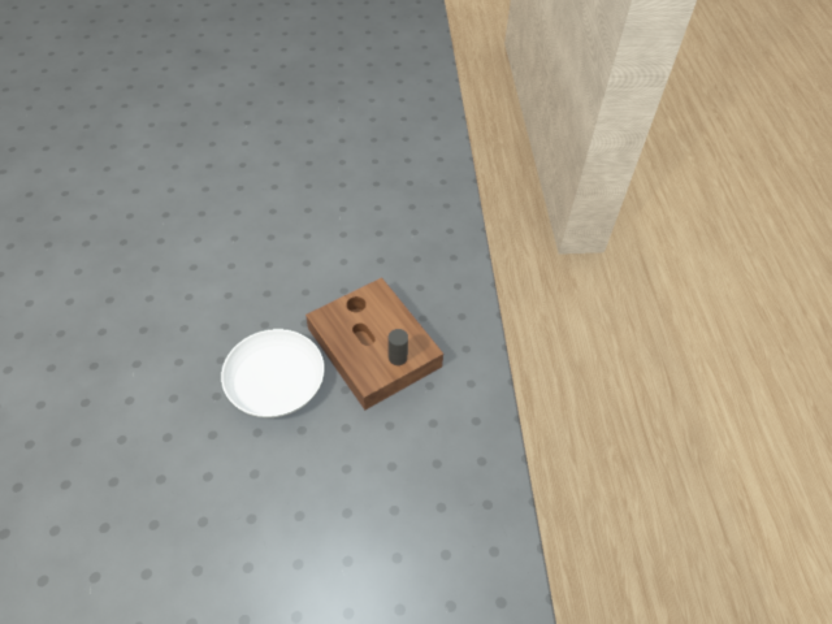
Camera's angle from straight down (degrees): 37
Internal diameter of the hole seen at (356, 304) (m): 0.017
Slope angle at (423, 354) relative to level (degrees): 1
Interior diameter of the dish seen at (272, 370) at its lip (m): 0.079
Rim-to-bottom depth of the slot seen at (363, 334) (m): 0.012
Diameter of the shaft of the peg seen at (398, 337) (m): 0.016
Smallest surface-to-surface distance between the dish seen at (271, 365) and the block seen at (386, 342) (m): 0.007
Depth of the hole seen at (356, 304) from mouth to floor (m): 0.018
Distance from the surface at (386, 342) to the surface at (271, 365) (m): 0.098
